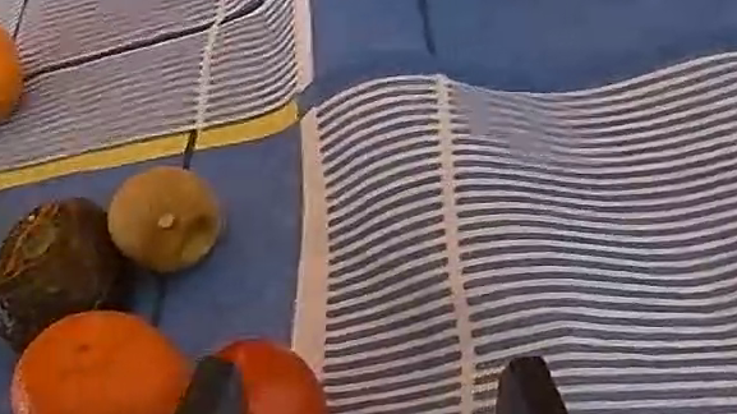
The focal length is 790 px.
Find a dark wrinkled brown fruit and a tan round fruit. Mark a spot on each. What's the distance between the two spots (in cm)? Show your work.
Dark wrinkled brown fruit: pixel (56, 265), depth ~ 17.7 cm
Tan round fruit: pixel (164, 212), depth ~ 17.9 cm
Offset in the image plane ~ 3.0 cm
Depth offset = 17.9 - 17.7 = 0.2 cm
Distance = sqrt(offset in the image plane**2 + depth offset**2) = sqrt(3.0**2 + 0.2**2) = 3.0 cm
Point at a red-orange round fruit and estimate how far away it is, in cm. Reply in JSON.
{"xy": [284, 396], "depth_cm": 13.9}
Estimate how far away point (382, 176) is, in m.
0.175
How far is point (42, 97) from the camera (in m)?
0.253
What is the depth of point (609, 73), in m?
0.184
